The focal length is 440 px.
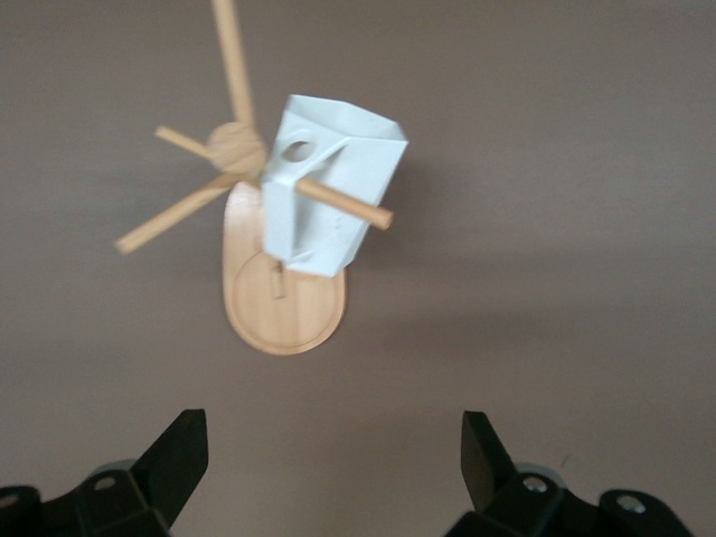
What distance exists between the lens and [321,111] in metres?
0.24

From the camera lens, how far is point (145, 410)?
0.51 metres

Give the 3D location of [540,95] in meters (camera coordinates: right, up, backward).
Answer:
(0.213, 0.211, -0.512)

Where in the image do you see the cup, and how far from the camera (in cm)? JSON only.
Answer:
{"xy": [345, 173], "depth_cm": 24.2}

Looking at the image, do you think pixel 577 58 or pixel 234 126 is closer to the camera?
pixel 234 126

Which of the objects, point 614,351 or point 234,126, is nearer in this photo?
point 234,126

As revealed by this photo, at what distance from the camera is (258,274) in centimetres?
49.5

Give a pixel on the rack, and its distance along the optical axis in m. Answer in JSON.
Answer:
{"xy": [281, 295], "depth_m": 0.499}

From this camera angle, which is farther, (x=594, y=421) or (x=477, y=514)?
(x=594, y=421)

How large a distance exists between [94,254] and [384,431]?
0.40m

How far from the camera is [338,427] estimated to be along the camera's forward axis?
53.5 centimetres

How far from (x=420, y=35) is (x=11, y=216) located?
19.65 inches

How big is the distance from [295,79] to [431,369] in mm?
376

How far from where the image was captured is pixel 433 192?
1.685ft

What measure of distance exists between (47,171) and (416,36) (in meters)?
0.44

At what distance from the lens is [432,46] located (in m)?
0.49

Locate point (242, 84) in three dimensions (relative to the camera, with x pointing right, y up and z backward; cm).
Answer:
(-7.0, 11.1, -25.3)

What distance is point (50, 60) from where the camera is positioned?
461 millimetres

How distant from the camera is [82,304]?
1.613 feet
